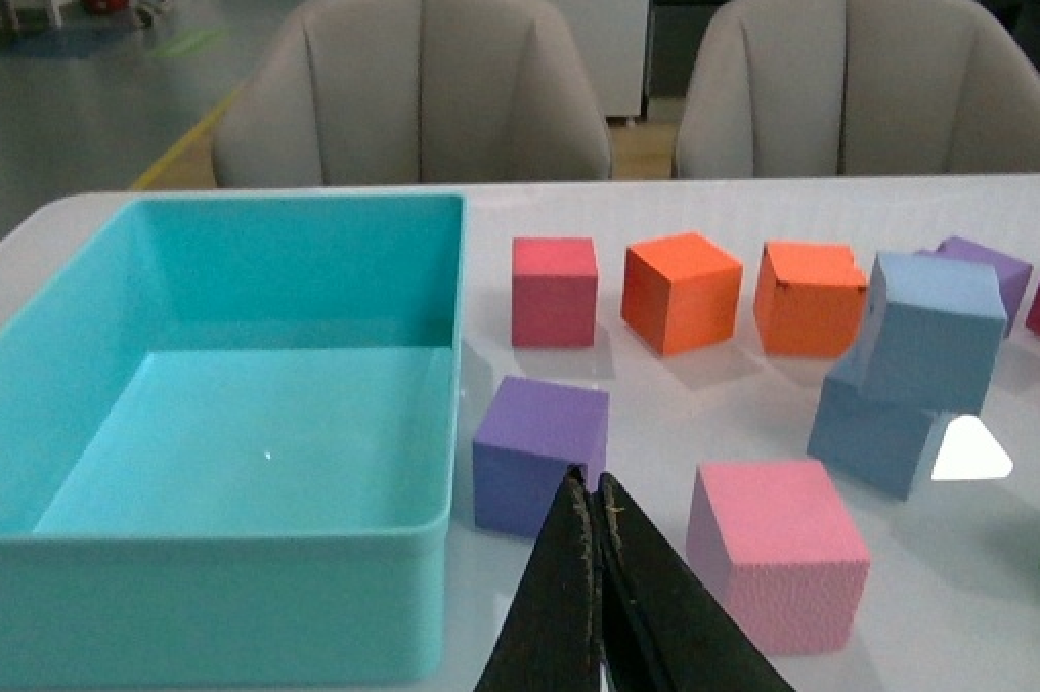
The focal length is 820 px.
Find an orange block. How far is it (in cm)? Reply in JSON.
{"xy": [809, 301], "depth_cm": 54.8}
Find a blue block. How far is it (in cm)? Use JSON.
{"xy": [883, 445], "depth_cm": 44.4}
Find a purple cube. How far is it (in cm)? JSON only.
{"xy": [541, 428], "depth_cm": 41.1}
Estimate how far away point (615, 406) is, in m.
0.532
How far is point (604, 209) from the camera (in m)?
0.802
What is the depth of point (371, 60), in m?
1.019
